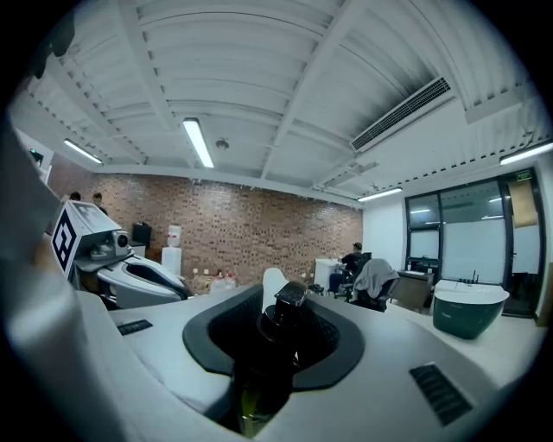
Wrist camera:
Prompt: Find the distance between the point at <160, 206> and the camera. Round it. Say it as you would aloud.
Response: three hundred three centimetres

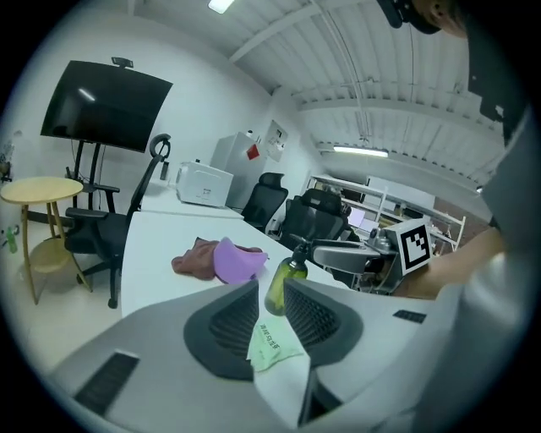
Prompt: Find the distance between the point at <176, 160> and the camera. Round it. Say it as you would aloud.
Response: one hundred fifty-five centimetres

